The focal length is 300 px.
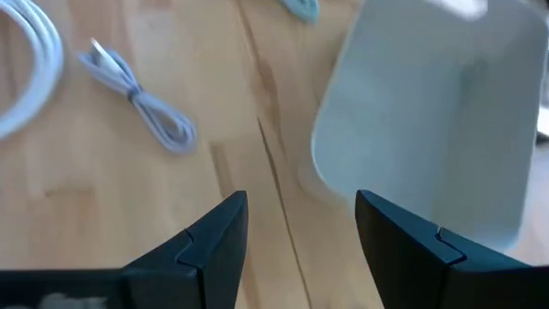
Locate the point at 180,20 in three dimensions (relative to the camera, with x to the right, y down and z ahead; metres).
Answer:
(-0.082, -0.118, 0.266)

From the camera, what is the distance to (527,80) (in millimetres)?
216

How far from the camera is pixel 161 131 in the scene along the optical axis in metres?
0.23

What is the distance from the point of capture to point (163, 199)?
0.23m

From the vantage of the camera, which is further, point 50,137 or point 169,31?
point 169,31

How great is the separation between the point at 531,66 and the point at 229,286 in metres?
0.26

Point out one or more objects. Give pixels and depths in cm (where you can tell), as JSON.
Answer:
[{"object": "small bundled grey USB cable", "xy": [144, 107]}, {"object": "grey bin", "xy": [430, 120], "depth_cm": 27.4}]

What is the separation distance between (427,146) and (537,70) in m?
0.09

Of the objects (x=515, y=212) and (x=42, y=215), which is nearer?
(x=515, y=212)

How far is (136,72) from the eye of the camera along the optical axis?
24.9 cm

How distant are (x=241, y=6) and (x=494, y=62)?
8.97 inches

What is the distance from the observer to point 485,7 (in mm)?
232

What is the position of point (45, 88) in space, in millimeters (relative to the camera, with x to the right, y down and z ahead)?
(-170, -49, 226)

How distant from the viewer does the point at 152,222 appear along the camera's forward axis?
8.81 inches

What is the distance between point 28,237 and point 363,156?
0.846 ft

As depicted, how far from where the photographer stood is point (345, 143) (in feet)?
0.85

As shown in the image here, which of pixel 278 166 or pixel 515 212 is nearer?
pixel 515 212

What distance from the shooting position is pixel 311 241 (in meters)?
0.24
